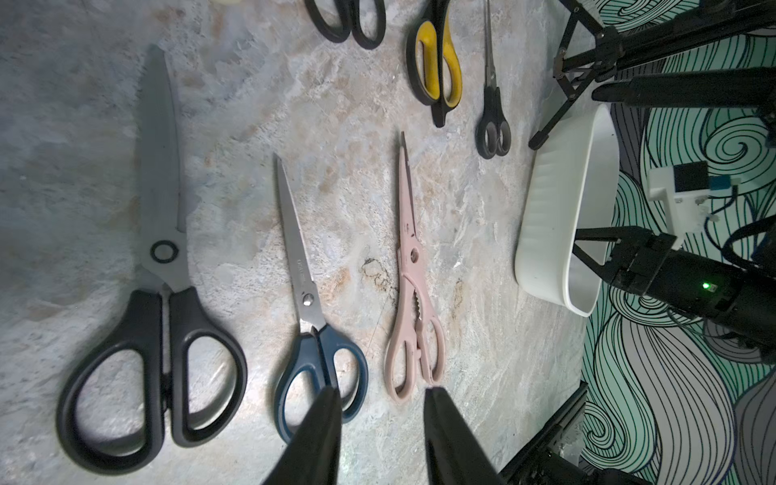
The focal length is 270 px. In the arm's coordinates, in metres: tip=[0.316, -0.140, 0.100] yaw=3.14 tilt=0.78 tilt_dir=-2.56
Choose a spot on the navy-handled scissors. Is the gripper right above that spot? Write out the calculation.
Navy-handled scissors: pixel (319, 340)
Spot straight below the gripper: (285, 326)
Offset right in the image ≈ 0.019 m
Offset up in the image ≈ -0.011 m
Image right, in the arm's axes = (cos(yaw), sin(yaw)) = (cos(3.14), sin(3.14)) = (-1.000, 0.002)
Image up, in the arm's axes = (-sin(yaw), cos(yaw)) = (-0.002, -1.000)
Move = offset right * image right + offset up * image up = 0.019 * (-1.000, 0.002) + (-0.011) * (-0.002, -1.000) = (-0.019, 0.011) m
Goal = tip + move = (0.316, -0.140) + (-0.019, 0.011) = (0.297, -0.129) m
Length of the move = sqrt((-0.019)^2 + 0.011^2) = 0.022 m
Lined up (within 0.02 m)? 0.022 >= 0.02, so no
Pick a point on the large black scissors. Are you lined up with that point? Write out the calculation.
Large black scissors: pixel (343, 32)
Spot straight below the gripper: (285, 326)
Offset right in the image ≈ 0.037 m
Offset up in the image ≈ 0.169 m
Image right, in the arm's axes = (cos(yaw), sin(yaw)) = (cos(3.14), sin(3.14)) = (-1.000, 0.002)
Image up, in the arm's axes = (-sin(yaw), cos(yaw)) = (-0.002, -1.000)
Move = offset right * image right + offset up * image up = 0.037 * (-1.000, 0.002) + 0.169 * (-0.002, -1.000) = (-0.037, -0.169) m
Goal = tip + move = (0.316, -0.140) + (-0.037, -0.169) = (0.279, -0.309) m
Length of the move = sqrt((-0.037)^2 + (-0.169)^2) = 0.173 m
Lined up (within 0.02 m)? 0.173 >= 0.02, so no
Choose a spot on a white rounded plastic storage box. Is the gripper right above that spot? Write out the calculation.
White rounded plastic storage box: pixel (572, 190)
Spot straight below the gripper: (285, 326)
Offset right in the image ≈ 0.312 m
Offset up in the image ≈ 0.093 m
Image right, in the arm's axes = (cos(yaw), sin(yaw)) = (cos(3.14), sin(3.14)) = (-1.000, 0.002)
Image up, in the arm's axes = (-sin(yaw), cos(yaw)) = (-0.002, -1.000)
Move = offset right * image right + offset up * image up = 0.312 * (-1.000, 0.002) + 0.093 * (-0.002, -1.000) = (-0.312, -0.092) m
Goal = tip + move = (0.316, -0.140) + (-0.312, -0.092) = (0.004, -0.232) m
Length of the move = sqrt((-0.312)^2 + (-0.092)^2) = 0.325 m
Lined up (within 0.02 m)? 0.325 >= 0.02, so no
